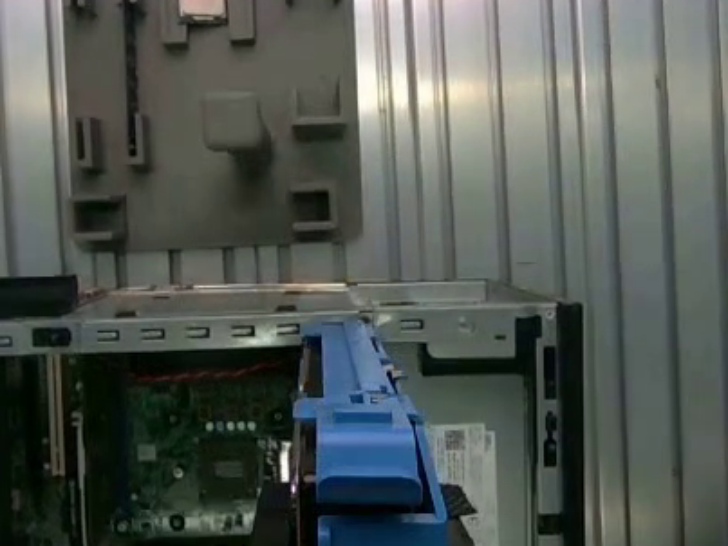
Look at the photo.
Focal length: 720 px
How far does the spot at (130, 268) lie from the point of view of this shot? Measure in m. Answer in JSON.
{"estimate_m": 0.512}
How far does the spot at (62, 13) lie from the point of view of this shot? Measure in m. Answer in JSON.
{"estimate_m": 0.497}
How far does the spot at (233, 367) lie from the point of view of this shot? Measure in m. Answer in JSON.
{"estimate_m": 0.498}
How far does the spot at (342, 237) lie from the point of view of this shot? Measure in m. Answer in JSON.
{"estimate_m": 0.517}
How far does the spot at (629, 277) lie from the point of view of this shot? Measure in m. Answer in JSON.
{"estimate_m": 0.539}
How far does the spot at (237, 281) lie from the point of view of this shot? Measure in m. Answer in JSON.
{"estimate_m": 0.519}
